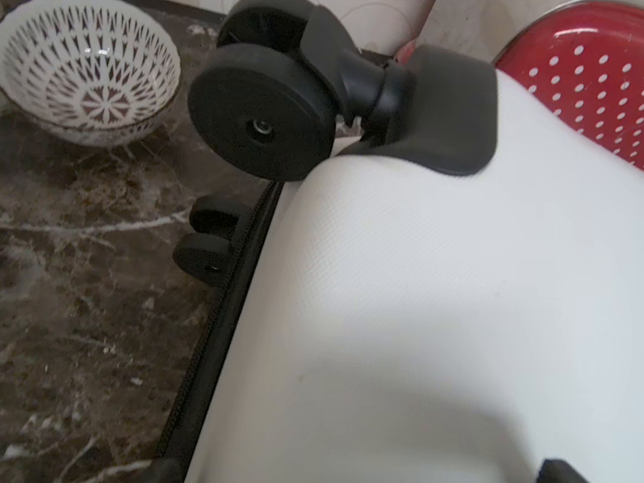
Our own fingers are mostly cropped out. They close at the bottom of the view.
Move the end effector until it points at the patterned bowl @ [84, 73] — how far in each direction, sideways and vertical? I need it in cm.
Left 21.1 centimeters and up 6.3 centimeters.
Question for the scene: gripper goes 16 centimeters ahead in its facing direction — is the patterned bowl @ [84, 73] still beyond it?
Yes.
